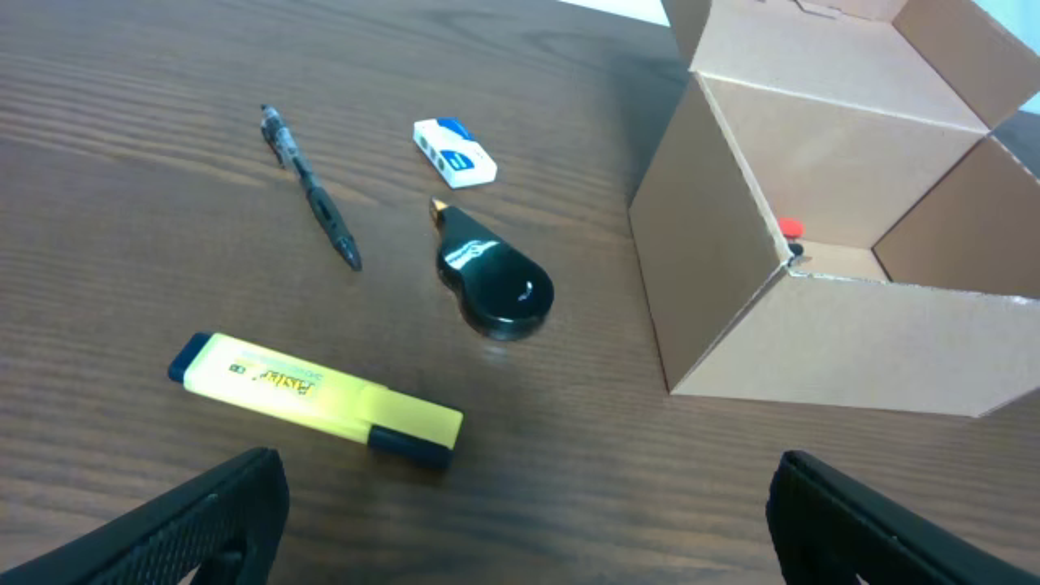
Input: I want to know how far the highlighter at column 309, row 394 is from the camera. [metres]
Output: 0.207 metres.
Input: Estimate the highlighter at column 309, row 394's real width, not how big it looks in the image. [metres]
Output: 0.024 metres.
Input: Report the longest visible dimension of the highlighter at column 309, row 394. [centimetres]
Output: 11.4 centimetres.
